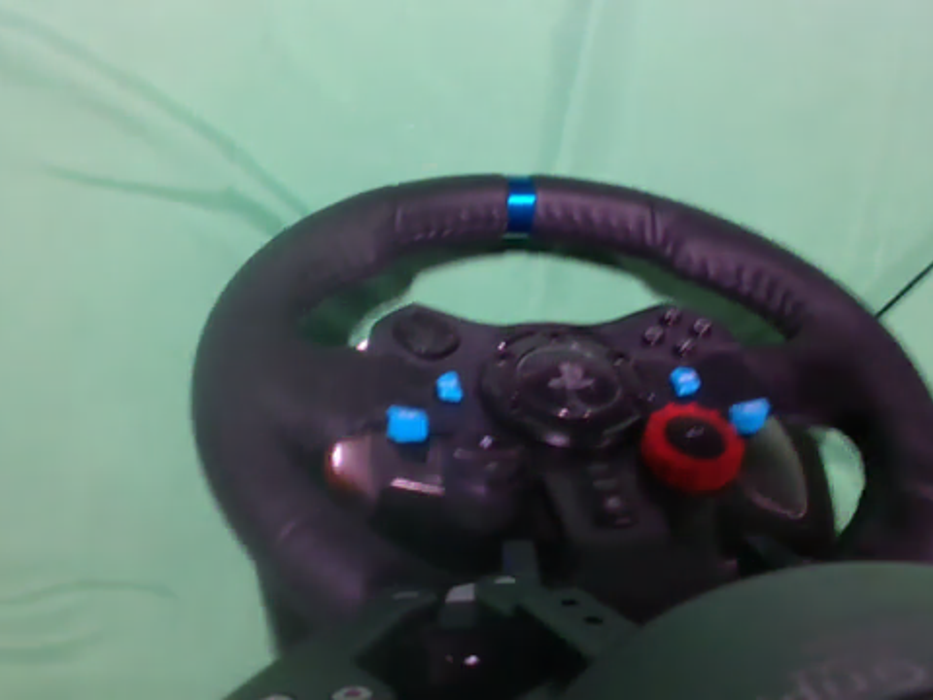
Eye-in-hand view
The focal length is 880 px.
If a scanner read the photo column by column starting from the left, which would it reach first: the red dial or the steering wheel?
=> the steering wheel
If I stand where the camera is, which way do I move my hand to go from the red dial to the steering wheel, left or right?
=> left
